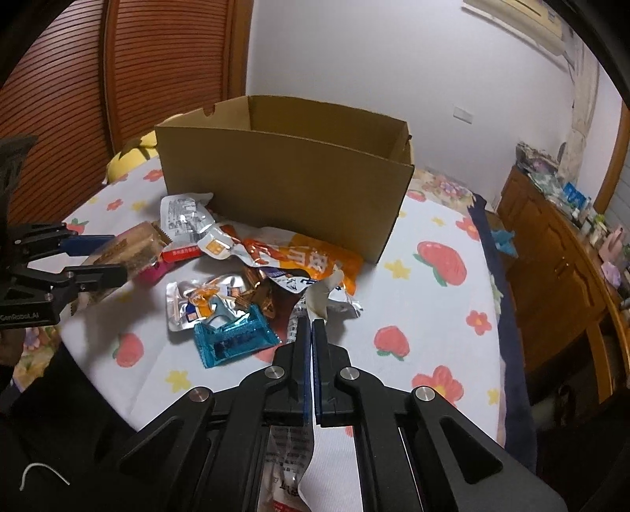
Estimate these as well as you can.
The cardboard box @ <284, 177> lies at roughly 22.3 cm from the camera.
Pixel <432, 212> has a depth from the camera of 36.5 cm.
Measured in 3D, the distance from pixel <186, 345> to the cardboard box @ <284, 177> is 17.8 cm.
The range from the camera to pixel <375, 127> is 35.4 cm.
